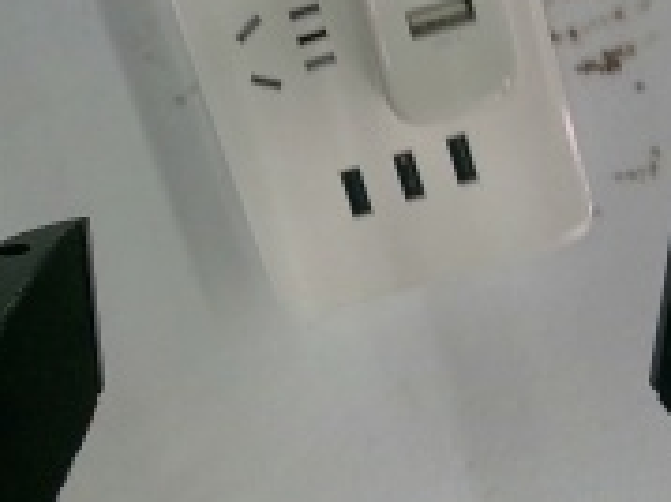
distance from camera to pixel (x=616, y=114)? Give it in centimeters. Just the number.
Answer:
23.2
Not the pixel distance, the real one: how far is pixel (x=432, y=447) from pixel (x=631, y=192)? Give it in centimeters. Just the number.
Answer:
9.7
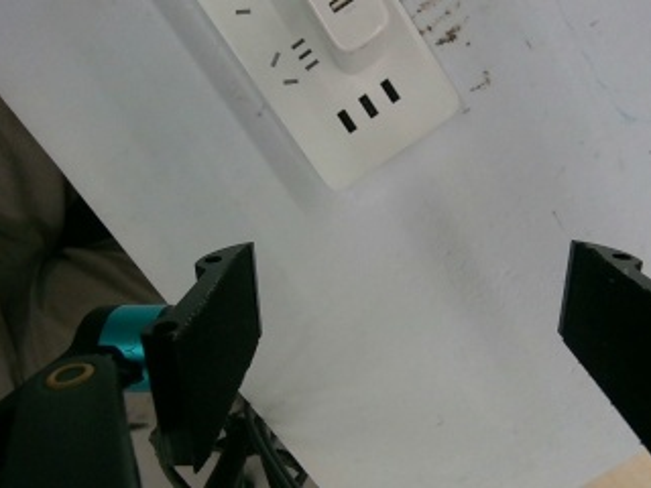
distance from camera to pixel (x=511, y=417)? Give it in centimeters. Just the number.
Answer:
28.8
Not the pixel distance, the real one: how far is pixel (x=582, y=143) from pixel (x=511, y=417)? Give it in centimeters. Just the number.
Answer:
18.4
